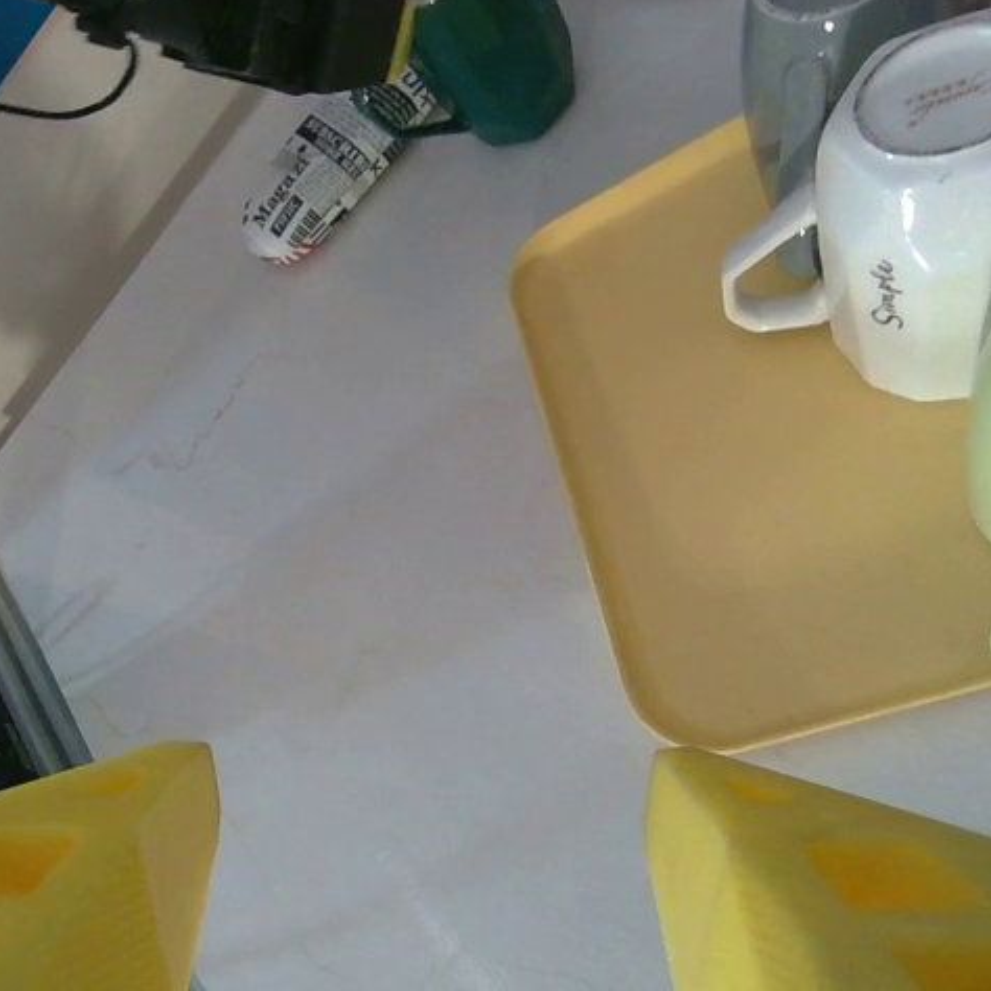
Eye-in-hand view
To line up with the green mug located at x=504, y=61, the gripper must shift right.
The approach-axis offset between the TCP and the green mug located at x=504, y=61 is 15.4 in.
